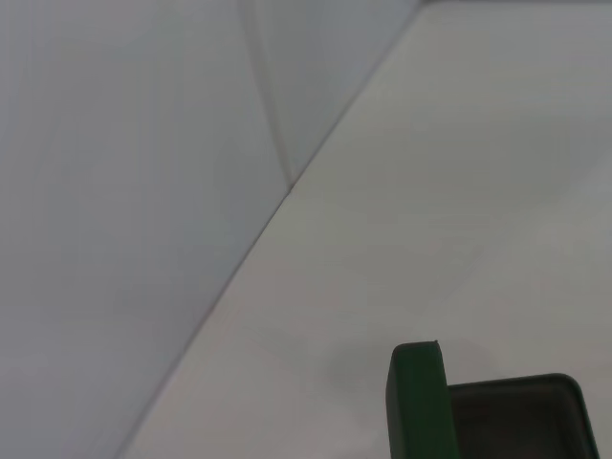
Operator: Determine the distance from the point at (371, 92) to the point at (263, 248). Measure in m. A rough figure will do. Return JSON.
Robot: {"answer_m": 0.24}
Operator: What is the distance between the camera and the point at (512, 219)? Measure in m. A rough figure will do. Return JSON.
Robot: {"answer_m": 0.45}
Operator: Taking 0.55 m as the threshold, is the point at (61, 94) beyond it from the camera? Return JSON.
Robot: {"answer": false}
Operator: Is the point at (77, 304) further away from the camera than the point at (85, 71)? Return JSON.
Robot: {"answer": true}
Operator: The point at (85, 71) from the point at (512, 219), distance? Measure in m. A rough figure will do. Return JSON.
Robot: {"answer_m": 0.33}
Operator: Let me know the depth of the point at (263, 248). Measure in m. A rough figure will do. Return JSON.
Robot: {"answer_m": 0.49}
